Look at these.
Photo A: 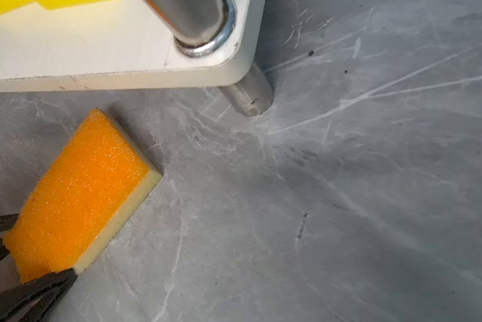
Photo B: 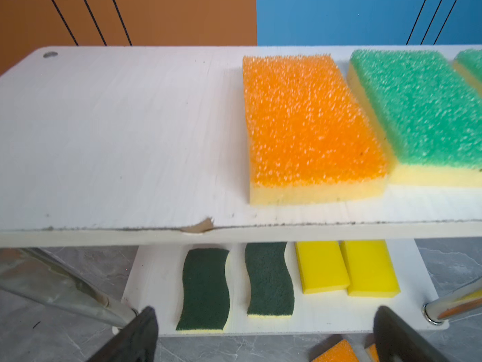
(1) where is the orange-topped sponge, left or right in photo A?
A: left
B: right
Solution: A
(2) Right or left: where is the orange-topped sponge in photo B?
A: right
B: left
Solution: A
